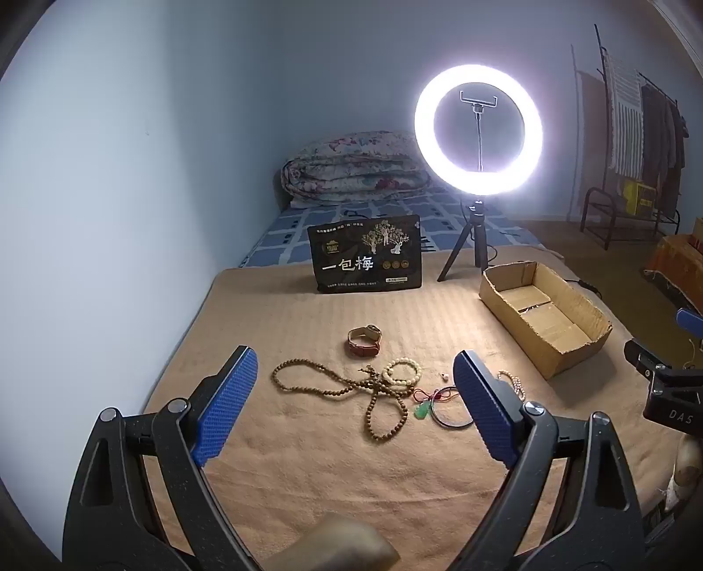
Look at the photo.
what is distance of the spot at (215, 427) to the camera
(A) 5.8 inches
(B) 11.7 inches
(C) 2.8 inches
=> (C)
Say how far the spot at (174, 343) is from the spot at (534, 133).
(A) 34.0 inches
(B) 17.1 inches
=> (A)
please estimate depth for the spot at (168, 247)
(A) 9.7 inches
(B) 75.0 inches
(C) 37.9 inches
(D) 19.1 inches
=> (D)
Please compare the spot at (534, 133) and the spot at (532, 251) and say which is nearer to the camera.
(A) the spot at (532, 251)
(B) the spot at (534, 133)
=> (B)
